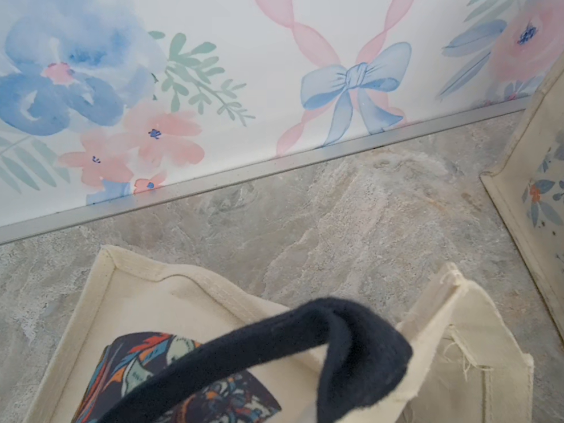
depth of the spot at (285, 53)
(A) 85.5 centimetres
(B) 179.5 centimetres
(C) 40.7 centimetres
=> C
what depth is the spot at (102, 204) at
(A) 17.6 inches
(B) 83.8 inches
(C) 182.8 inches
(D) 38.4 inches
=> A
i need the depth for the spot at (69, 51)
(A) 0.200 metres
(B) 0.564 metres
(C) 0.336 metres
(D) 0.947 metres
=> C
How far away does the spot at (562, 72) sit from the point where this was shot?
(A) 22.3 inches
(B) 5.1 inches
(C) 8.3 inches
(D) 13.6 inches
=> D
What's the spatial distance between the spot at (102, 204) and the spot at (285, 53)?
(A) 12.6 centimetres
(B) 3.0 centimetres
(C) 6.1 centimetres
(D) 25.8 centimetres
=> D
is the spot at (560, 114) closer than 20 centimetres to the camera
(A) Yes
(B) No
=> B
